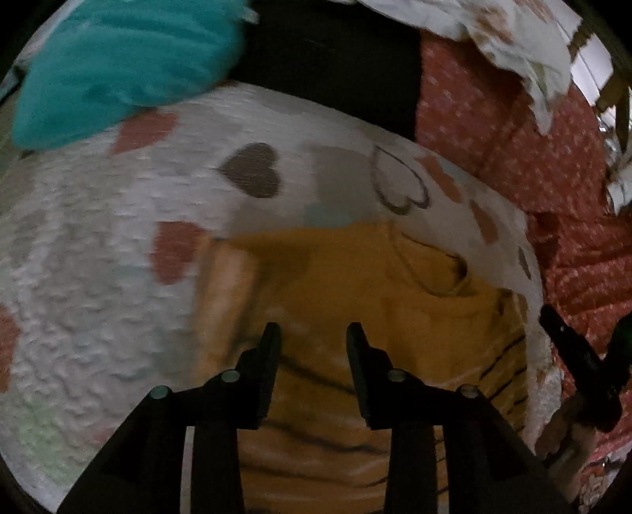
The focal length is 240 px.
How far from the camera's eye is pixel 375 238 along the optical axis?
240 millimetres

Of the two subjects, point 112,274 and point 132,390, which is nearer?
point 132,390

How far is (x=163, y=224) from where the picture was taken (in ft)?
0.644

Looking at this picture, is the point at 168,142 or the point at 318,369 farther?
the point at 168,142

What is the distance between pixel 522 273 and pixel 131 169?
0.691 metres

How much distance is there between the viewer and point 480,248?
341 mm

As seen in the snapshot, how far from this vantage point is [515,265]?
38.1 centimetres

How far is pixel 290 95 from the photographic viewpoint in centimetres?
34.3

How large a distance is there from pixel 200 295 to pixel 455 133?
0.511 metres

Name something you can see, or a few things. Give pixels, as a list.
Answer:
- white heart-print quilt [99, 277]

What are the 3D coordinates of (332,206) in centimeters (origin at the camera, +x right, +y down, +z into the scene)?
(2.0, -6.6, 26.4)

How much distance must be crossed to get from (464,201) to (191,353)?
46.6 centimetres

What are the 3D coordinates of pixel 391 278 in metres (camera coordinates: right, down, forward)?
(0.075, 0.013, 0.228)

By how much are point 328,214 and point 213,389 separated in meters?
0.217

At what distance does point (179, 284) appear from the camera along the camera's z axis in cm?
18.3

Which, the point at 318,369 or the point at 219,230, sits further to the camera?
the point at 219,230

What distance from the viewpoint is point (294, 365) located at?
172 mm

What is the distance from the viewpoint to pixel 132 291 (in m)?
0.165
